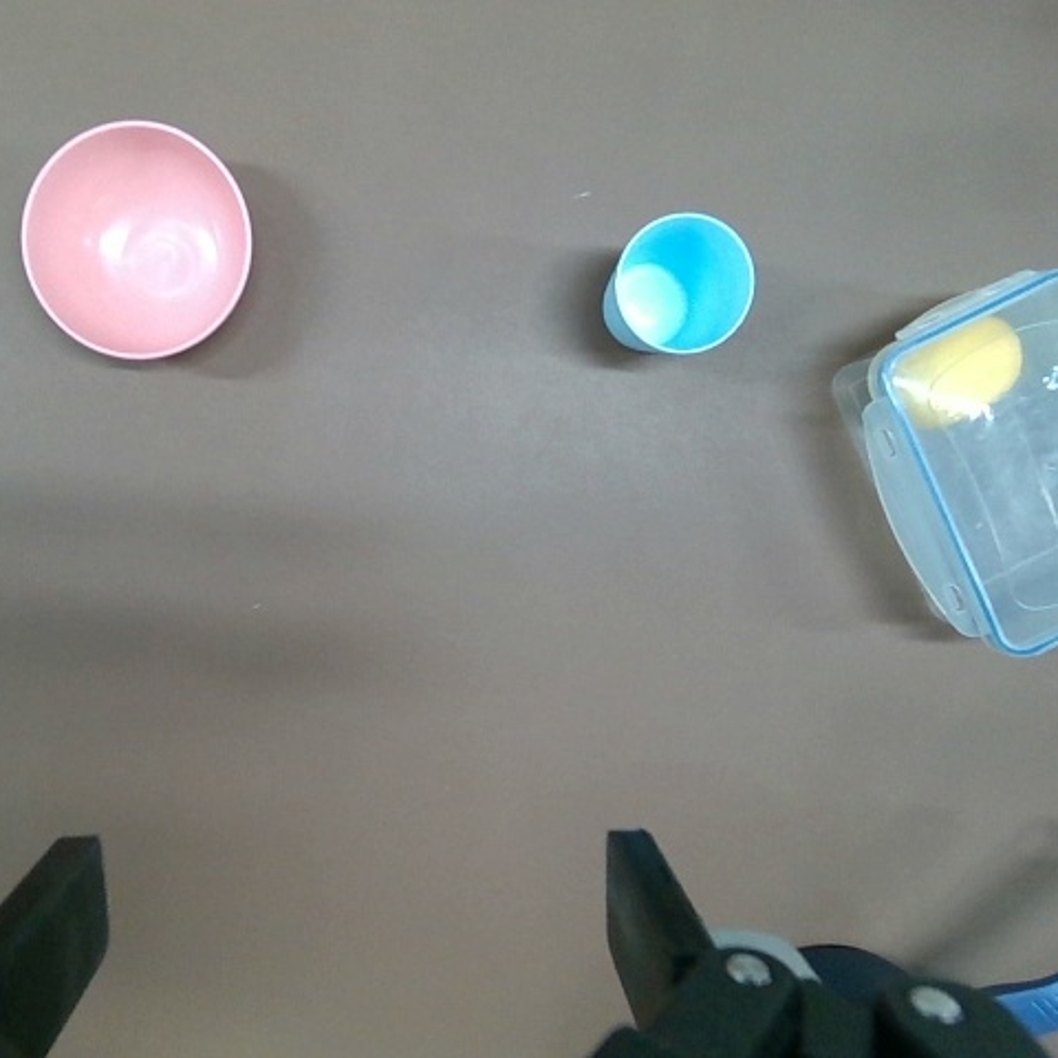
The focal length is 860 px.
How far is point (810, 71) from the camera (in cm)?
52.5
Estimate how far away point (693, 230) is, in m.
0.486
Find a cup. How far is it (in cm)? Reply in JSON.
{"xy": [682, 281], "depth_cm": 53.1}
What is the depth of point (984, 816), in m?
0.577
